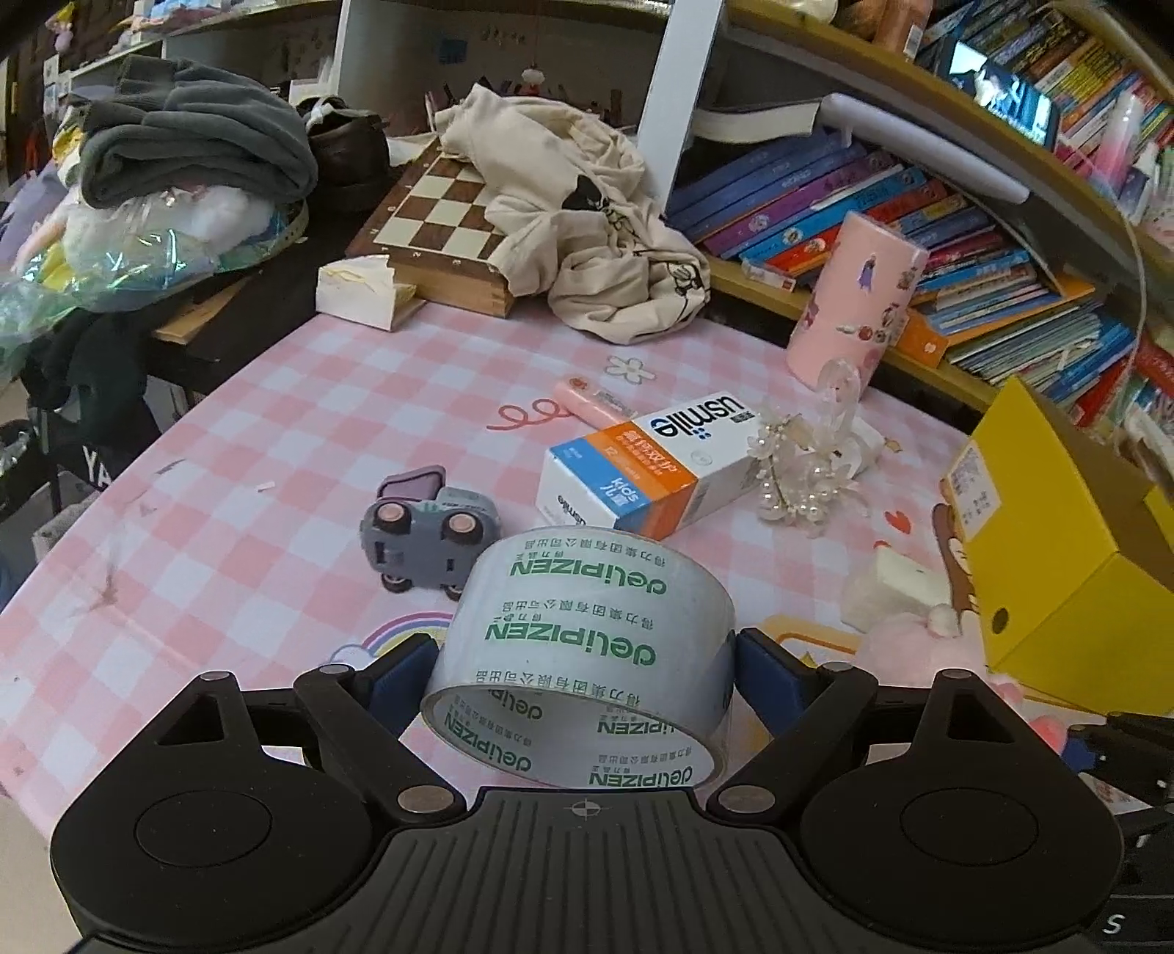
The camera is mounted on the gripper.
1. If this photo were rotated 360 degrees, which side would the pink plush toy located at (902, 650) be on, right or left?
right
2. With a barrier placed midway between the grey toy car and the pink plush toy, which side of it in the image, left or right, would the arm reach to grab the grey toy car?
left
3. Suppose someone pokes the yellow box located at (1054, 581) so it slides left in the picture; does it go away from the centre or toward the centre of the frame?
toward the centre
